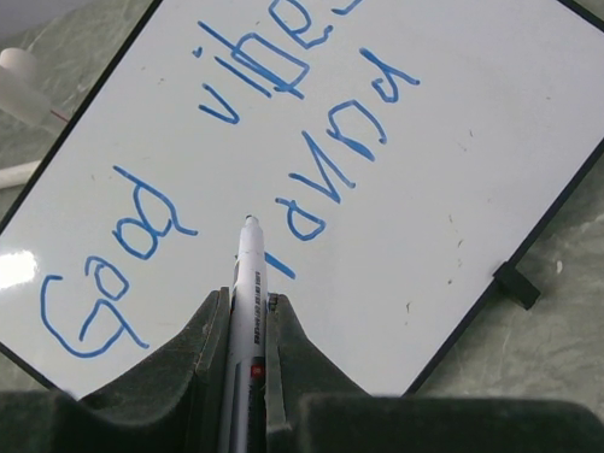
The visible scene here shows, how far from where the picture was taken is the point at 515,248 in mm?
349

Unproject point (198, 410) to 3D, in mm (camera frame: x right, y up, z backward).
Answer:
(-16, -28, -78)

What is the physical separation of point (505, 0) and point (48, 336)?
0.38 metres

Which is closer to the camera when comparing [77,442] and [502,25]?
[77,442]

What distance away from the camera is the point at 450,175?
350 mm

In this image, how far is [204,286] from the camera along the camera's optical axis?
35.5 cm

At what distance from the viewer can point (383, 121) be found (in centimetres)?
35.0

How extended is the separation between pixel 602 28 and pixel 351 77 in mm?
162

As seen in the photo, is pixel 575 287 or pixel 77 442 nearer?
pixel 77 442

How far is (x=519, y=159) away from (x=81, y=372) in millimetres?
331

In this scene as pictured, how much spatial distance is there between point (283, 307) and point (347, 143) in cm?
24.0

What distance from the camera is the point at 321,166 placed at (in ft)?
1.15

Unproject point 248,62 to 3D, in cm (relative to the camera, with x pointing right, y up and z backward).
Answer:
(-3.6, 11.1, -35.2)

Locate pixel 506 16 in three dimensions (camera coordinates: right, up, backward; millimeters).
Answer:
(132, 136, -348)

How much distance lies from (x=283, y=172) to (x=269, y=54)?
0.262ft

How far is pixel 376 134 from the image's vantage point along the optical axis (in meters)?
0.35

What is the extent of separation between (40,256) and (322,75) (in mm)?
232

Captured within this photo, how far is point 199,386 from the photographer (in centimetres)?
8.1

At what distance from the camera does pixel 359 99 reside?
0.35 m

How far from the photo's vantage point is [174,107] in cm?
35.4

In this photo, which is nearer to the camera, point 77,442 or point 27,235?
point 77,442
